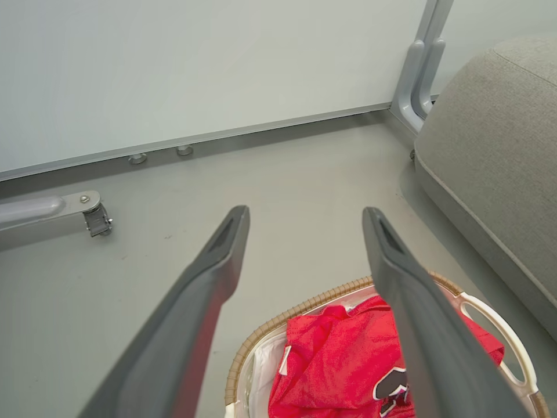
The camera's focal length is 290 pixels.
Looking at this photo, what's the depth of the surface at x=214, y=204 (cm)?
56.8 cm.
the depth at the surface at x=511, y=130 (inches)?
13.4 in.
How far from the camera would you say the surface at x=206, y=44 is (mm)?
470 mm.
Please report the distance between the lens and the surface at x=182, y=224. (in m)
0.542 m.
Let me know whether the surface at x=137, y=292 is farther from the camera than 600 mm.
Nope.
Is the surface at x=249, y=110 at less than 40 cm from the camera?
Nope.
